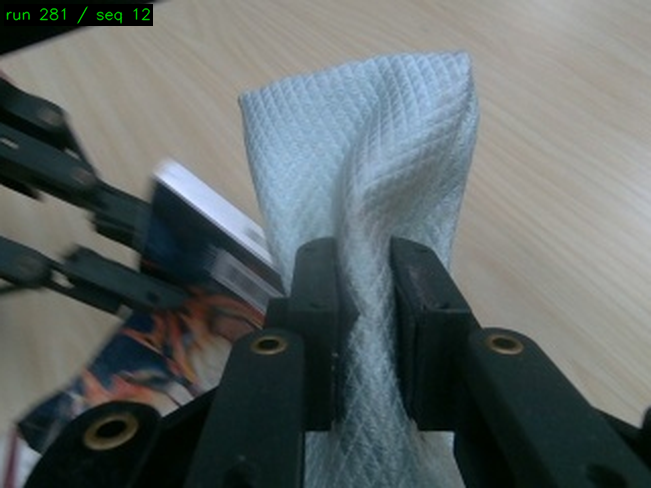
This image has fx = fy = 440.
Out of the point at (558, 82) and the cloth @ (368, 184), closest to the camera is the cloth @ (368, 184).
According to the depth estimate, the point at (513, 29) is 36 cm from the camera.
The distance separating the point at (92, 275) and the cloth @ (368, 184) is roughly 10 cm.
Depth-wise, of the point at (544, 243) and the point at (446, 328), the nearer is the point at (446, 328).
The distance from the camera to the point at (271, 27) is 37 cm.
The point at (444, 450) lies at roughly 8 cm from the camera.
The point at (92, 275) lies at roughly 14 cm from the camera.
